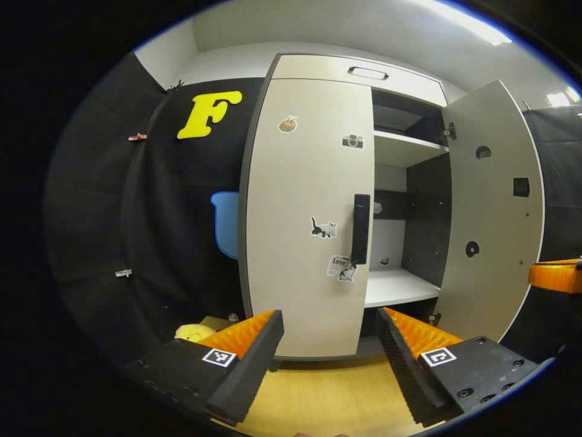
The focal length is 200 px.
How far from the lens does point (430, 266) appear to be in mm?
467

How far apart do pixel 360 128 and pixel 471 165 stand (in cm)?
28.1

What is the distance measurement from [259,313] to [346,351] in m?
0.272

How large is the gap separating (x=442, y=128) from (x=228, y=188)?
0.798 meters

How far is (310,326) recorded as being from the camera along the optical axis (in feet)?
1.300

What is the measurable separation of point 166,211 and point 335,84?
839 millimetres

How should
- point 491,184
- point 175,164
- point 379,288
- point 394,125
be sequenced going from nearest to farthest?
point 491,184
point 379,288
point 394,125
point 175,164

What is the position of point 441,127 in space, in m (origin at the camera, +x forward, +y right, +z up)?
(0.372, 0.411, 0.308)

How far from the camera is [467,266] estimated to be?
0.292 meters

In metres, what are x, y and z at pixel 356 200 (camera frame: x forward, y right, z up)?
(0.337, 0.118, 0.038)

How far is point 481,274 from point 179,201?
3.450ft

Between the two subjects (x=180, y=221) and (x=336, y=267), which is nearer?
(x=336, y=267)

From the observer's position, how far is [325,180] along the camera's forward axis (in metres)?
0.371

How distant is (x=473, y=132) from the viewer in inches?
9.74

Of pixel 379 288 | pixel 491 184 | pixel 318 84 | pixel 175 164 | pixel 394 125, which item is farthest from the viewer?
pixel 175 164

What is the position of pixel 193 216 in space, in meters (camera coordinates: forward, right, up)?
(0.765, -0.427, 0.008)

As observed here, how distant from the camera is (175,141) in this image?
0.744 meters

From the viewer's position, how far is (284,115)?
371 mm

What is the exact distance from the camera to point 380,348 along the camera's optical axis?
41.6 cm

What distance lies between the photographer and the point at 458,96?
27.8 cm

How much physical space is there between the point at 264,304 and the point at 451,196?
1.822ft

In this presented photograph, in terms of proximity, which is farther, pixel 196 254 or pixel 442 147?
pixel 196 254
